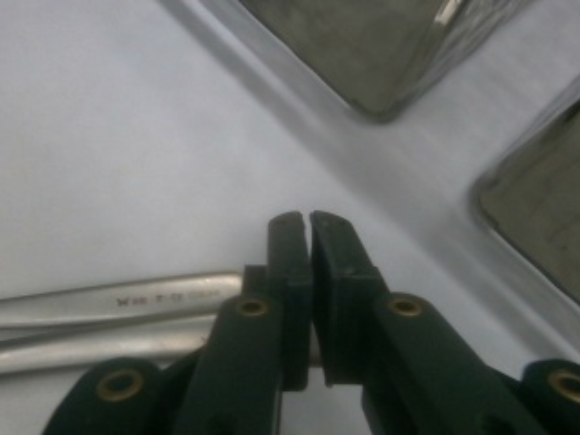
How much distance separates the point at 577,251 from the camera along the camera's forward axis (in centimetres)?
10.9

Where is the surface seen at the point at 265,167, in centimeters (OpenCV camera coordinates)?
(-0.8, -1.7, 13.2)

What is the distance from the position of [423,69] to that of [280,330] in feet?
0.28

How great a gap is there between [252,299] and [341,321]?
17mm

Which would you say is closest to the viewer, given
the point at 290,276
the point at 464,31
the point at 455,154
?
the point at 290,276

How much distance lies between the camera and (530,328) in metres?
0.12

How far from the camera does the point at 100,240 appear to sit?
12.1 cm

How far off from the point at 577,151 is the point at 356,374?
0.07 metres

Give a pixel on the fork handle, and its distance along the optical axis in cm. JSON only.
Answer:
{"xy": [67, 307], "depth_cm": 11.3}

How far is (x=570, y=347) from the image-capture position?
0.12 metres

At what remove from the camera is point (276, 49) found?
14.6 centimetres

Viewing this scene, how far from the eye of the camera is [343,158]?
0.14m

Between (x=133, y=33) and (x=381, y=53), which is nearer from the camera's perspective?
(x=381, y=53)

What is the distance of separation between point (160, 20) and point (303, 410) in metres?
0.14

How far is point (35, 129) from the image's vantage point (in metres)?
0.13

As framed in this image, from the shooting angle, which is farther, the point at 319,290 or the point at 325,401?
the point at 325,401

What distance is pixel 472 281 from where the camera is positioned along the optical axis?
0.413 feet

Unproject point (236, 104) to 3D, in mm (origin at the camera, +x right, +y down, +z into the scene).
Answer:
(-19, -40, 139)
